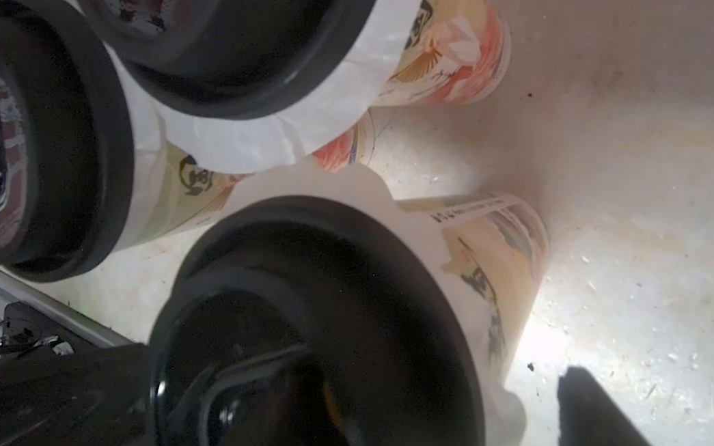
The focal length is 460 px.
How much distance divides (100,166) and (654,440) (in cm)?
27.4

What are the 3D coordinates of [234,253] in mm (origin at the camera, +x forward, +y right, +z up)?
(114, -27, -6)

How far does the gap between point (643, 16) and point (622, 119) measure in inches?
1.98

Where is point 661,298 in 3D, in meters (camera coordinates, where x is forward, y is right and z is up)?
(0.222, 0.156, -0.036)

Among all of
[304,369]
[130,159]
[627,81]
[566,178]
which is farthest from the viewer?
[566,178]

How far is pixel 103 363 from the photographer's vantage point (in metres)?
0.154

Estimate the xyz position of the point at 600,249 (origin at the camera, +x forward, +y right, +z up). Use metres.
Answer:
(0.234, 0.131, -0.013)

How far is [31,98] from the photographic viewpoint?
0.452ft

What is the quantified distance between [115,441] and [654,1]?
266 mm

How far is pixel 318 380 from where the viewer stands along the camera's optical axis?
99 millimetres

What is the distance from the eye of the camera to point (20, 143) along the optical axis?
142 millimetres

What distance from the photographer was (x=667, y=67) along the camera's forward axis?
203 mm

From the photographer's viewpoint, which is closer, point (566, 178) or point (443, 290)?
point (443, 290)

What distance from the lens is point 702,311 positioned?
21.3 cm

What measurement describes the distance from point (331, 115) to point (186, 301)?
53 millimetres

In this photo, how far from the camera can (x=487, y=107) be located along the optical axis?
0.255m

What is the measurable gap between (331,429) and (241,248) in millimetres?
42

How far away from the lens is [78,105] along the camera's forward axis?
0.143m

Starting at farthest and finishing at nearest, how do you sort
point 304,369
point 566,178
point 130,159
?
point 566,178
point 130,159
point 304,369

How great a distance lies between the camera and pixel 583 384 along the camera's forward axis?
8.6cm

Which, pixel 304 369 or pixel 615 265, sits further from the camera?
pixel 615 265

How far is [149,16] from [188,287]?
0.058 meters

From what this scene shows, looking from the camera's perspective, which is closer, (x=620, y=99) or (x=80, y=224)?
(x=80, y=224)
